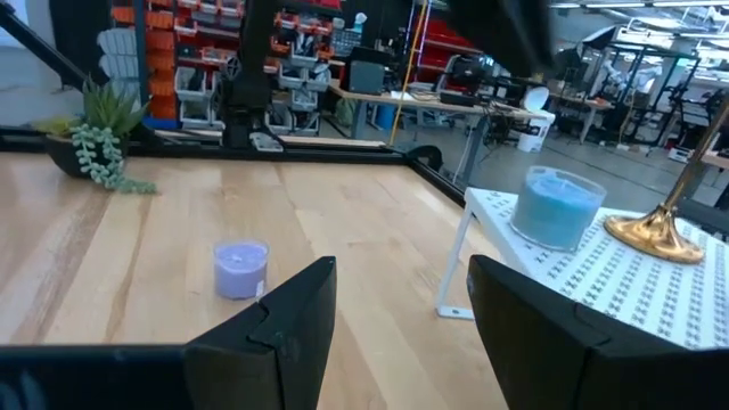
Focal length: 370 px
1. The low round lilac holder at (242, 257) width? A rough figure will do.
5 centimeters
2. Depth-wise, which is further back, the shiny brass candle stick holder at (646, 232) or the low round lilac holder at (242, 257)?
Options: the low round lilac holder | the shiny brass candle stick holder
the low round lilac holder
